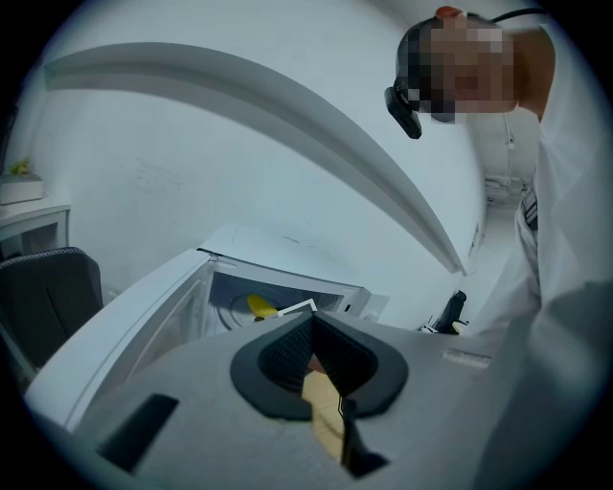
In this image, the depth of the point at <392, 170> is roughly 63.2 cm.
In this image, the depth of the point at <195, 242> is roughly 48.8 cm.
In this image, the depth of the point at <222, 219> is roughly 51.2 cm.
In this image, the depth of the point at <371, 156> is roughly 61.0 cm.
In this image, the depth of the point at <180, 266> is roughly 12.8 cm.
In this image, the depth of the point at <414, 312> is roughly 143.1 cm.
The depth of the point at <264, 291> is 50.1 cm.
